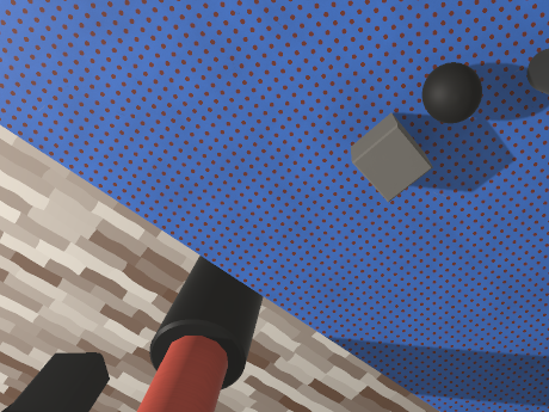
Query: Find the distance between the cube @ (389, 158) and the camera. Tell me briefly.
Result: The distance between the lens and the cube @ (389, 158) is 31.3 cm.
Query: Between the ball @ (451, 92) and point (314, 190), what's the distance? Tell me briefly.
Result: The estimated distance from point (314, 190) to the ball @ (451, 92) is 13.8 cm.
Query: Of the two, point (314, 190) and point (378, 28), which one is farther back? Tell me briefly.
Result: Between point (314, 190) and point (378, 28), the object deeper in the scene is point (314, 190).
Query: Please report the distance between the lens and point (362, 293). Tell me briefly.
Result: Relative to the camera, point (362, 293) sits at a depth of 41.0 cm.
